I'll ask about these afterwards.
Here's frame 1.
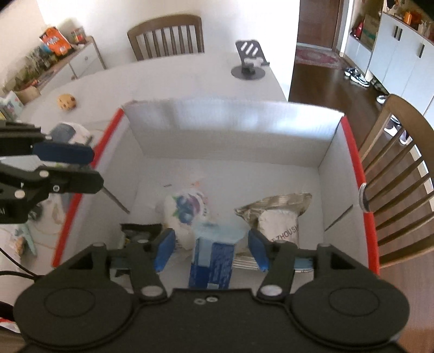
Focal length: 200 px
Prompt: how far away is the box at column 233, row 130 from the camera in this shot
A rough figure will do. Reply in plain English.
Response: Maybe 0.25 meters.

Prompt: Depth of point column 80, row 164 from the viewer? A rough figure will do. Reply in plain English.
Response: I'd say 0.16 meters.

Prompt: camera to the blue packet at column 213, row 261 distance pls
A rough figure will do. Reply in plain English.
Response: It's about 0.14 meters away.

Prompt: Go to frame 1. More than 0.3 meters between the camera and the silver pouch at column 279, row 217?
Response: nope

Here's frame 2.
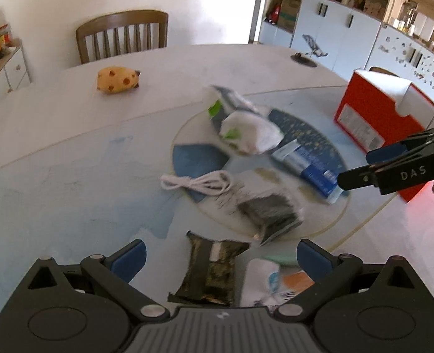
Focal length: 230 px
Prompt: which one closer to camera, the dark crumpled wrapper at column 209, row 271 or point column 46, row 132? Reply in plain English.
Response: The dark crumpled wrapper at column 209, row 271 sits closer.

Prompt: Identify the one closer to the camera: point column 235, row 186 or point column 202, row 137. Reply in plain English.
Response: That would be point column 235, row 186.

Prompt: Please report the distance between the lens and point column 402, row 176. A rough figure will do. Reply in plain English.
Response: Maybe 0.14 meters.

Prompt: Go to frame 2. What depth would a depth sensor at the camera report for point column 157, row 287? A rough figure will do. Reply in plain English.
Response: The camera is 0.18 meters from point column 157, row 287.

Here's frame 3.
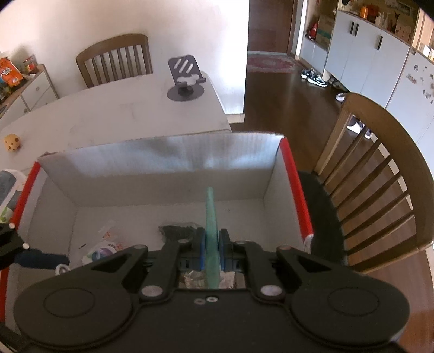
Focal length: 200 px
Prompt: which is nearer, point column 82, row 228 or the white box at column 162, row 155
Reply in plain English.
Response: Going with the white box at column 162, row 155.

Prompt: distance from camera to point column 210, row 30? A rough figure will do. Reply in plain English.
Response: 0.89 meters or so.

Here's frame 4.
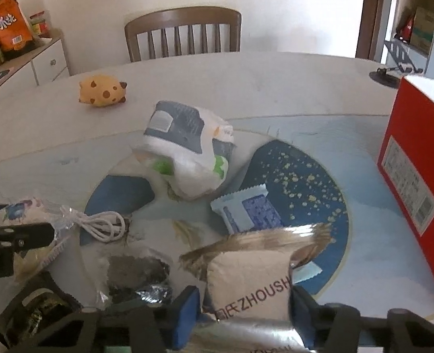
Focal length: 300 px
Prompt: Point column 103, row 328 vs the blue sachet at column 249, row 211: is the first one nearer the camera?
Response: yep

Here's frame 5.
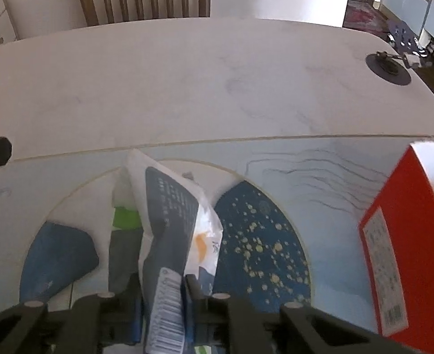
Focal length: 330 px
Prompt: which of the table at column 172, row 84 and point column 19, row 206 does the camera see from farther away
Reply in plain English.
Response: The table at column 172, row 84 lies farther out.

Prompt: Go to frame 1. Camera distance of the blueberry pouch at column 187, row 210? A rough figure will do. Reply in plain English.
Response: The camera is 0.22 meters from the blueberry pouch at column 187, row 210.

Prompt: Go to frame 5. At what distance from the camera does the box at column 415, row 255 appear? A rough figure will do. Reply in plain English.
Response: Looks like 0.20 meters.

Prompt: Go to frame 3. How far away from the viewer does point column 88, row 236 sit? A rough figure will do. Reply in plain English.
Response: 0.23 meters or so.

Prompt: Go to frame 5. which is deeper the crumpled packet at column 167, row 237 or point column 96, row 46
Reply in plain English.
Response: I'd go with point column 96, row 46.

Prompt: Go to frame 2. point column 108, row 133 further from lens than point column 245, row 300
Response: yep

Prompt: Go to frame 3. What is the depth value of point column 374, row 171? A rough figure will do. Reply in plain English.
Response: Estimated at 0.43 meters.

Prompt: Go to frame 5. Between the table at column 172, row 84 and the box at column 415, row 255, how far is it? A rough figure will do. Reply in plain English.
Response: Around 0.33 meters, point to point.

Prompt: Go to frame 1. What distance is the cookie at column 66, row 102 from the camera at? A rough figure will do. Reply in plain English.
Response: 0.43 meters, roughly.

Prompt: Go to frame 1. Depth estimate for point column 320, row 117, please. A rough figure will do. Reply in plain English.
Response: Its depth is about 0.20 meters.

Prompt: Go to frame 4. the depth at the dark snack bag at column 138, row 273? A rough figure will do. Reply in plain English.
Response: 0.19 meters, roughly.

